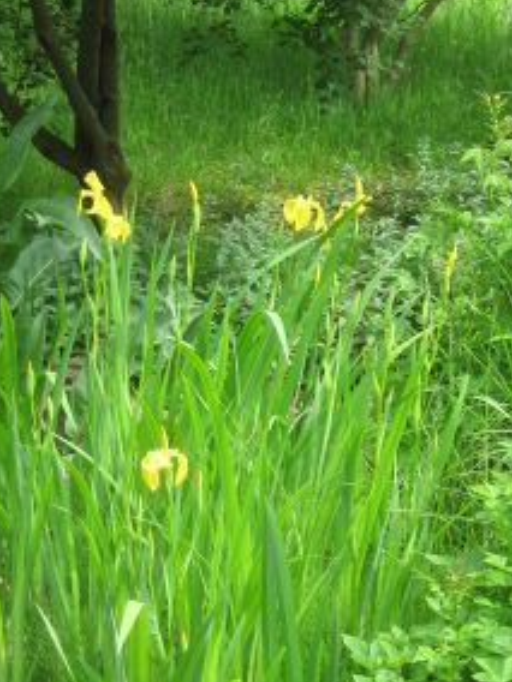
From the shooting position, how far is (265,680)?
3168 millimetres

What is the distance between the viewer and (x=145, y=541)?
135 inches

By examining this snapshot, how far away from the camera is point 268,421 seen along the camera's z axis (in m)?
3.66

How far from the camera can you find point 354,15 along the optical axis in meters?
6.42

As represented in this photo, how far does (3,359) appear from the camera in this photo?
4.29 m

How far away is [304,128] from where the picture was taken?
790 centimetres

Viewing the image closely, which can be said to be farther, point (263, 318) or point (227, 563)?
point (263, 318)

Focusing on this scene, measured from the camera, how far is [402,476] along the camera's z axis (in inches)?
158

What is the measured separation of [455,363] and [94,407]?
137cm

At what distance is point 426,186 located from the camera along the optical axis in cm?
588

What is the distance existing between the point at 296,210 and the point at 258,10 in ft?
22.2

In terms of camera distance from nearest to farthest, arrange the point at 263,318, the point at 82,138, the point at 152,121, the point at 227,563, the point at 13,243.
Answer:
the point at 227,563
the point at 263,318
the point at 13,243
the point at 82,138
the point at 152,121

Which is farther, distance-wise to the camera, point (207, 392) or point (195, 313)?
point (195, 313)

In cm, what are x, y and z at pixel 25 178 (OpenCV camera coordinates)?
(-82, -58, 719)

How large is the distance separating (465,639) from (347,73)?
11.6 ft

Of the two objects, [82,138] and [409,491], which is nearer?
[409,491]

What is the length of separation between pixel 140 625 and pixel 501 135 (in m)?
2.69

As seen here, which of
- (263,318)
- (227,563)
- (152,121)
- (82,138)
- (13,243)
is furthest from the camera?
(152,121)

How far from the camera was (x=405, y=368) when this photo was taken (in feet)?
15.6

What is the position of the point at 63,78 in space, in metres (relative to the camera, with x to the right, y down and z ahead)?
(-0.59, -0.80, 6.22)

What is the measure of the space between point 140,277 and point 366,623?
2613 mm

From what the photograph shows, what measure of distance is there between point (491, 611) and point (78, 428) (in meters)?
0.93

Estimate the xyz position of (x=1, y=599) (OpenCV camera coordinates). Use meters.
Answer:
(-0.53, 0.54, 4.14)
